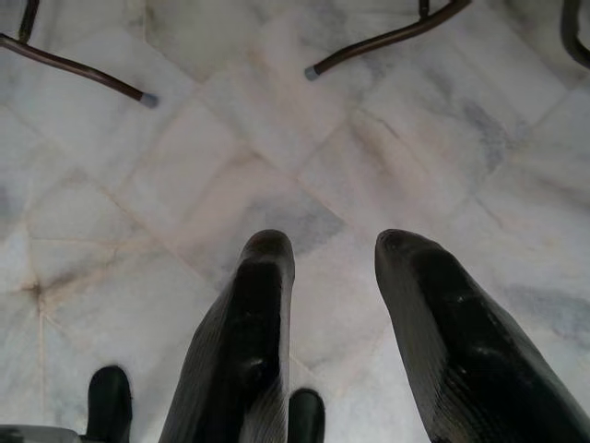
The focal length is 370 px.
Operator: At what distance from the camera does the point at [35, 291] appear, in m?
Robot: 0.693
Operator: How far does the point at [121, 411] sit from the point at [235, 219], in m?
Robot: 0.380
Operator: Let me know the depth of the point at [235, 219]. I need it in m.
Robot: 0.710
